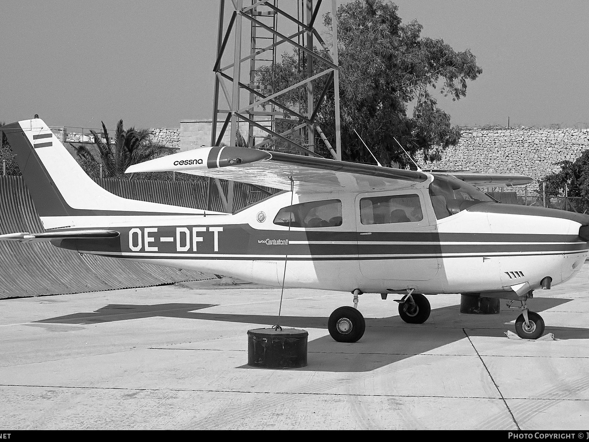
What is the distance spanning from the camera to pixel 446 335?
33.4 ft

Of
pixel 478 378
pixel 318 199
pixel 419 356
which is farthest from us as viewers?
pixel 318 199

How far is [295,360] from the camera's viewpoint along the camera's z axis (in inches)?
305

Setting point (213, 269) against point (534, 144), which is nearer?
point (213, 269)

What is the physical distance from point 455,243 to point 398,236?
0.81 meters

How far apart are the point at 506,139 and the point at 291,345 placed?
57.1m

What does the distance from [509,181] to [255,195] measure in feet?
33.2

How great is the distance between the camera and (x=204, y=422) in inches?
219

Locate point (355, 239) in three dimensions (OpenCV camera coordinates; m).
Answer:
(0.89, 0.27, 10.02)

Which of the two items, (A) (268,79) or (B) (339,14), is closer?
(A) (268,79)

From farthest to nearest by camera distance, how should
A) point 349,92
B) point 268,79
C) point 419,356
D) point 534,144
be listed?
point 534,144 > point 349,92 > point 268,79 > point 419,356

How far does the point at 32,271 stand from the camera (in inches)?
596

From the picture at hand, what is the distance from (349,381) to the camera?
7104mm

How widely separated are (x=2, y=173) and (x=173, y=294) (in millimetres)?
16596

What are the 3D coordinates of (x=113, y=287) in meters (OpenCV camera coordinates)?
(-4.19, 1.54, 15.91)

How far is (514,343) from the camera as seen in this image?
9372 millimetres

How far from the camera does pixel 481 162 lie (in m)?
60.5

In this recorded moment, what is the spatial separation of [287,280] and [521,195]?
139ft

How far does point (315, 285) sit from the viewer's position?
10.4 metres

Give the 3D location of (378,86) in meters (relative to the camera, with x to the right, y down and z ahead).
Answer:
(3.85, -6.17, 31.55)

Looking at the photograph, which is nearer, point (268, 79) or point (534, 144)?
point (268, 79)

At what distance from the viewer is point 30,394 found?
6481mm

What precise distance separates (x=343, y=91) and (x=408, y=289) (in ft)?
71.9
